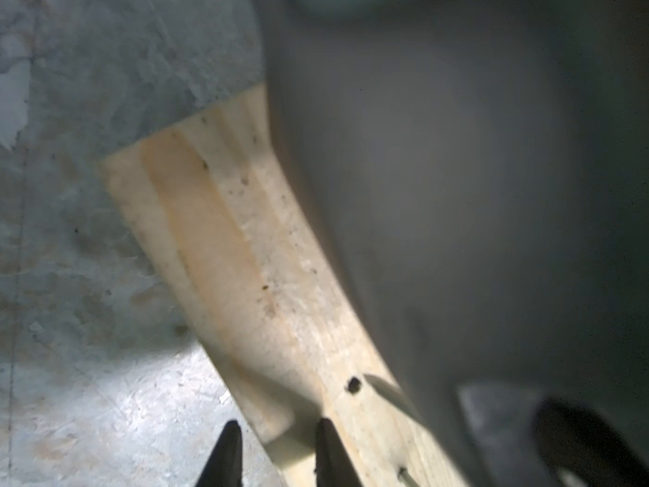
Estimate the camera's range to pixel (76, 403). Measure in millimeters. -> about 82 millimeters
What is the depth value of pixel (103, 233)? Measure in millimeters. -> about 77 millimeters
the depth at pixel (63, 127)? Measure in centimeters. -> about 6.8 centimeters
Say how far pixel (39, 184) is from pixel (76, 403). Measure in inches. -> about 2.4 inches
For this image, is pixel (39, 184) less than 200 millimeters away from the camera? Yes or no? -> yes
